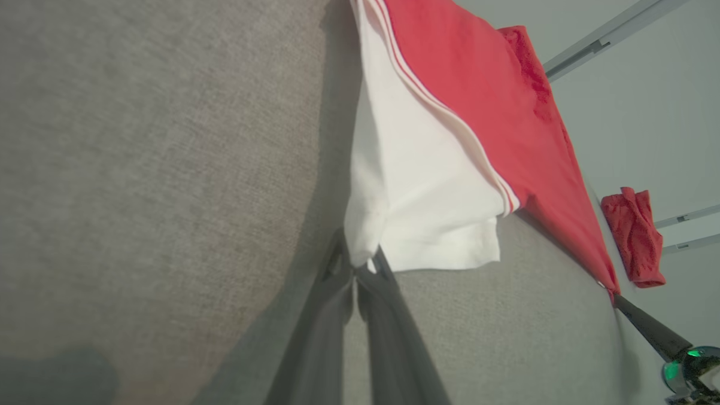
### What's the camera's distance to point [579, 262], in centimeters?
27.0

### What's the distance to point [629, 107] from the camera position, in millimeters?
791

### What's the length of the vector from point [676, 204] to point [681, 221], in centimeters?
10.2

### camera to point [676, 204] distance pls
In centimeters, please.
108.7

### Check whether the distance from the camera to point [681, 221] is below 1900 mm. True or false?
True.

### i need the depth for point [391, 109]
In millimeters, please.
144

